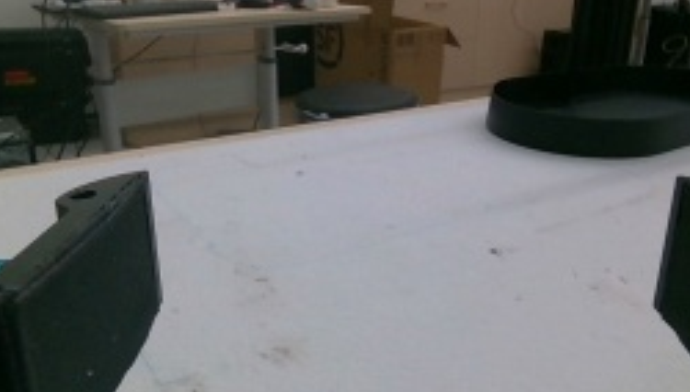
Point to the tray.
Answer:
(627, 109)

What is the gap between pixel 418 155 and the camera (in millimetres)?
478

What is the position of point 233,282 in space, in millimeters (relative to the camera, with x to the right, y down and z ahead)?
(-51, 40, 276)

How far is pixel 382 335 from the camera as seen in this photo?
0.779ft

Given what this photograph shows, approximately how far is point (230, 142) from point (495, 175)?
0.728ft

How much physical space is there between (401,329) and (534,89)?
1.388 ft

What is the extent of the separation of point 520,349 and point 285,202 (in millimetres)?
186

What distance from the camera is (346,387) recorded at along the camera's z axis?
0.679ft

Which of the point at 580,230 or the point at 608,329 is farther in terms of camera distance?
the point at 580,230

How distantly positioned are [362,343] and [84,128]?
6.367 feet

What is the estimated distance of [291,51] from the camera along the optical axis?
2126 millimetres

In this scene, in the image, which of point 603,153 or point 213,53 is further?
point 213,53

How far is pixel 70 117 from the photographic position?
1930 millimetres

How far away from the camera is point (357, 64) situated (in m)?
2.243

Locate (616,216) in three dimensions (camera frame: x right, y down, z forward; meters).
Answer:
(0.164, 0.012, 0.361)

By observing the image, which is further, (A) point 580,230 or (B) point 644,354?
(A) point 580,230

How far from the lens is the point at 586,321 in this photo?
0.248m

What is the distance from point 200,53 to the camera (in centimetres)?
177.6
